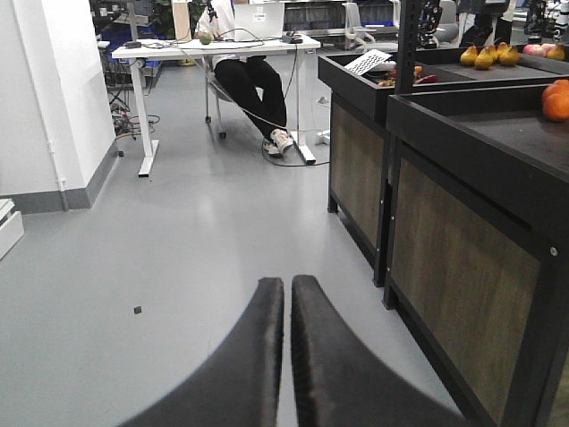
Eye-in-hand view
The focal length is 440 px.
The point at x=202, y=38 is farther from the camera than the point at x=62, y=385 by 1.40 metres.
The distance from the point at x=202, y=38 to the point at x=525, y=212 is 2.40 metres.
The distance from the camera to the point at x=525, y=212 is 0.77 metres.
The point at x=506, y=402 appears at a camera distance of 0.94 metres.
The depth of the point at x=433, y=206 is 1.15 metres.
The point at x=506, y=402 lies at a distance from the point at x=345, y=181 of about 1.15 metres.
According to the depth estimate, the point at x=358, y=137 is 1.71 metres from the camera.
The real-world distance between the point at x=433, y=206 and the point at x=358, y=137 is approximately 0.64 metres.
